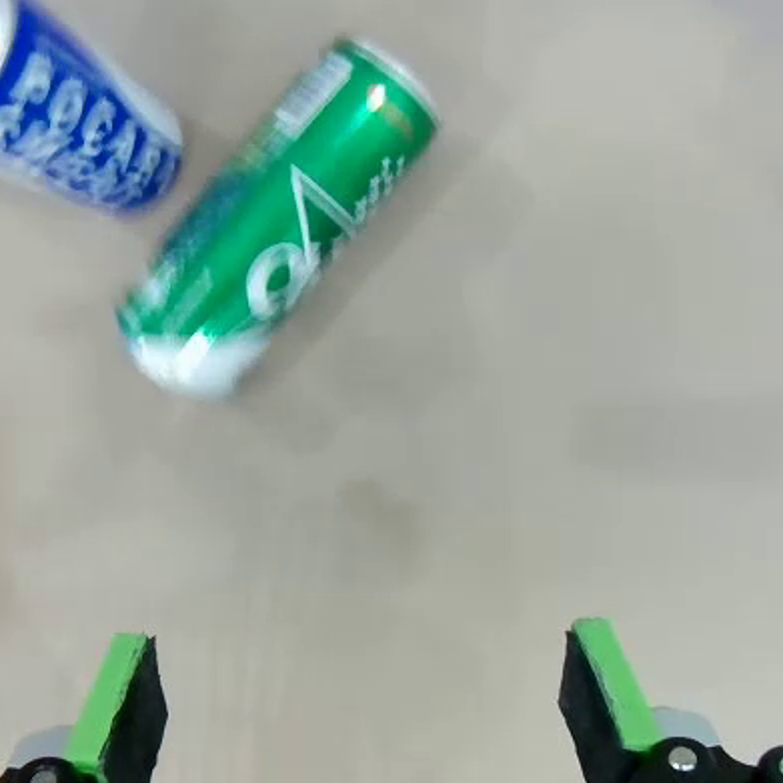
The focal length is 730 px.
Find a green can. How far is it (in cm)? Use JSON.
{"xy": [355, 121], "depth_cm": 22.4}
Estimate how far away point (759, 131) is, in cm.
24.8
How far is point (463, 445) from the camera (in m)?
0.278
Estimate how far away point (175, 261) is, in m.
0.239
